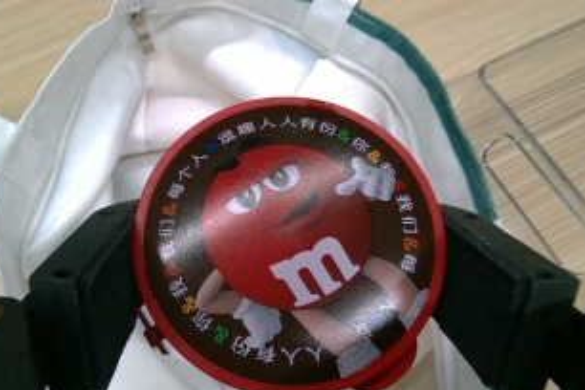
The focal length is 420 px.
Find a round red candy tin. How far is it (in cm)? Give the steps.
Pixel: (291, 234)
Opposite edges: (134, 247), (444, 247)
Size in the image = 444 − 134 = 310 px
True size ≈ 6.5 cm
Distance from the camera = focal length × true size ÷ size in the image = 420 × 6.5 ÷ 310 = 8.8 cm
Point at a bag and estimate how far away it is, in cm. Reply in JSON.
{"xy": [176, 60], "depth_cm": 29.0}
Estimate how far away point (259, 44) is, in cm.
26.7
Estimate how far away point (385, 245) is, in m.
0.086
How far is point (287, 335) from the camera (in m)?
0.080
